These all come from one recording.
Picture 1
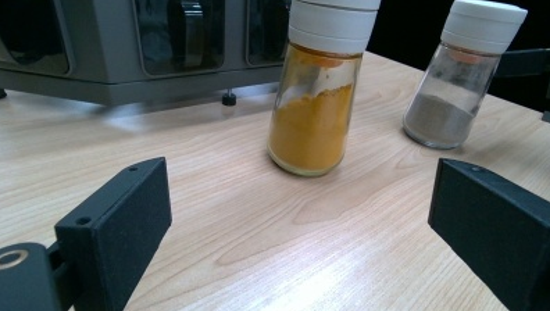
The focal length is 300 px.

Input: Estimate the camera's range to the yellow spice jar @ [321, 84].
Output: 0.225m.
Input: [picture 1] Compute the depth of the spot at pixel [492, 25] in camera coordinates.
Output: 0.270m.
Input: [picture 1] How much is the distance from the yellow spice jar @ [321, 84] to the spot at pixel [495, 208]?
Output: 0.165m.
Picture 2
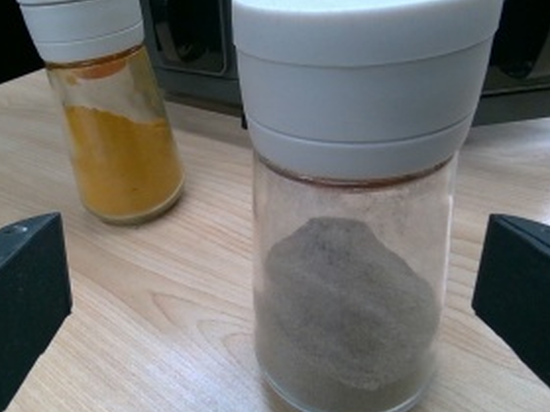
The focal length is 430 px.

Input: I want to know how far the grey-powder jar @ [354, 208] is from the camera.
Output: 0.114m.
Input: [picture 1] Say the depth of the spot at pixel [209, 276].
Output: 0.174m.
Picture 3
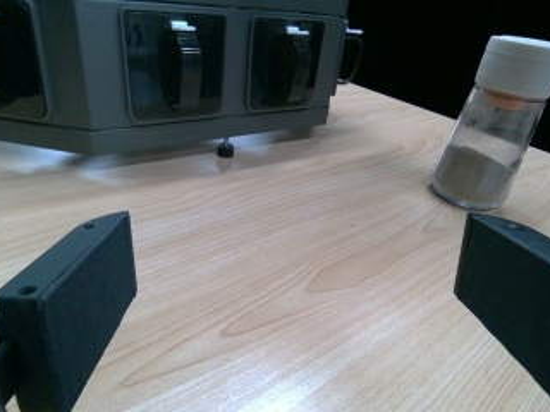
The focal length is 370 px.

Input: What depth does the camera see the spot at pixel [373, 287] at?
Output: 0.246m.
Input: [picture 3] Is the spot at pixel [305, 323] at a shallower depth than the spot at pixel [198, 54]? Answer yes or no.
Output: Yes.
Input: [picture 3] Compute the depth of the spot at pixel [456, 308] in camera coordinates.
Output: 0.238m.
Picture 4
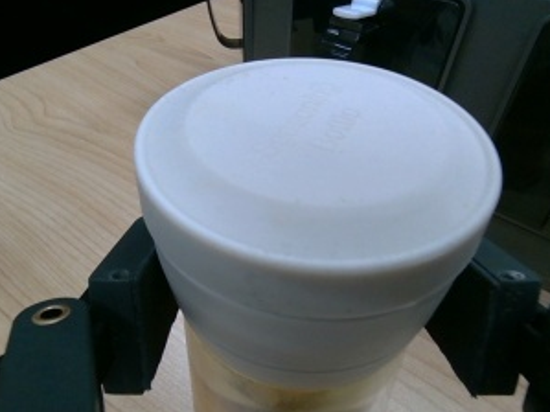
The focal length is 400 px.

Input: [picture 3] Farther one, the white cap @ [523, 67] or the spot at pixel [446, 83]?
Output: The spot at pixel [446, 83].
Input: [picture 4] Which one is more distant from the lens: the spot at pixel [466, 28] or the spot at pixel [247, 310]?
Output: The spot at pixel [466, 28].
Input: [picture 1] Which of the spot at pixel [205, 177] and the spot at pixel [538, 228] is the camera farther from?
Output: The spot at pixel [205, 177].
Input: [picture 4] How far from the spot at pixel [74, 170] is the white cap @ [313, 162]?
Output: 0.321m.
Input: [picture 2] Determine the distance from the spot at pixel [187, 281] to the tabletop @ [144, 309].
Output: 0.028m.
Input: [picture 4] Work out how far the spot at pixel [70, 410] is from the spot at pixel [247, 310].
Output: 0.026m.
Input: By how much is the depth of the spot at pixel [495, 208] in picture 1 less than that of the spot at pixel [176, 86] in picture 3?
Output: 0.235m.
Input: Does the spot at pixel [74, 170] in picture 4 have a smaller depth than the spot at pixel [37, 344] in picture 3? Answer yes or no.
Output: No.
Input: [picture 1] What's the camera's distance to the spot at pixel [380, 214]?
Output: 0.238m.
